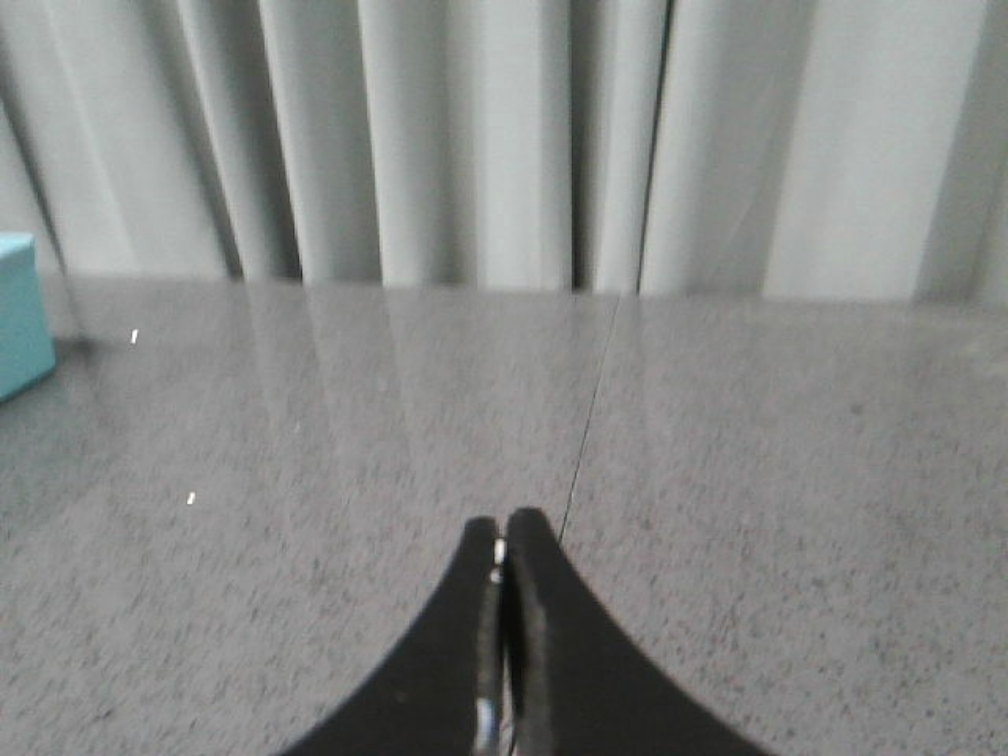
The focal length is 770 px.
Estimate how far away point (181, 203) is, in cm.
76.3
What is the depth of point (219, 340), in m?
0.64
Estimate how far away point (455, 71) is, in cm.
67.4
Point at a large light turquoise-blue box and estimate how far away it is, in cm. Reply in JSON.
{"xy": [25, 342], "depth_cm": 57.0}
